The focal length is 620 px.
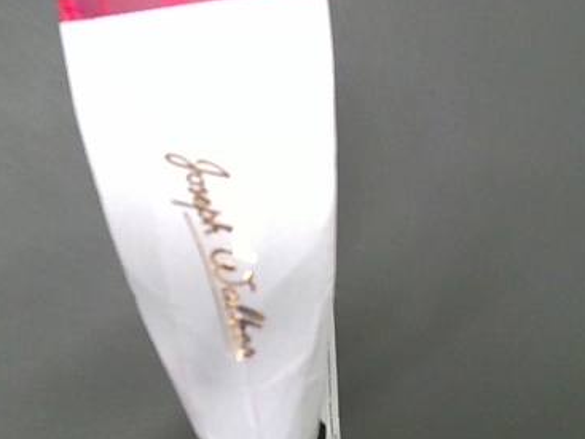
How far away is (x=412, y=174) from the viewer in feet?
0.930

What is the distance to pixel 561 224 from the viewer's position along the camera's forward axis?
0.984ft

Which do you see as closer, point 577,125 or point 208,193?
point 208,193

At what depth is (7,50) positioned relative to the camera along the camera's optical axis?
0.249 m

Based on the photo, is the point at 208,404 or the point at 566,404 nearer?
the point at 208,404

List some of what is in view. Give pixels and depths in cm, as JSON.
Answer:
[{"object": "box", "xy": [211, 162], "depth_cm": 9.4}]

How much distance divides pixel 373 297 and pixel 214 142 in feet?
0.664

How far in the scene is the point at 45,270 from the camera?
257 mm

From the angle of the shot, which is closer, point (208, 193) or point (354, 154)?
point (208, 193)

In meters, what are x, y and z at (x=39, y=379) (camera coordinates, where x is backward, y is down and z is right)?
(-0.259, 0.067, -0.106)

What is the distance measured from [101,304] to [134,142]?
0.183 meters

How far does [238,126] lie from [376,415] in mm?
228

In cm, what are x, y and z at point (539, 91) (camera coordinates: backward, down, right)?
(-29.3, -6.1, 11.8)

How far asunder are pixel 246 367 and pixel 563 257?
24.6 centimetres

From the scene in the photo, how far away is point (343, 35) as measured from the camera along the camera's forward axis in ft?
0.896

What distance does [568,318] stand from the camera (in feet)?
0.999

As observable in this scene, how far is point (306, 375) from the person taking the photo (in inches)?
4.12

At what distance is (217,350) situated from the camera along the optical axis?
10.1 cm
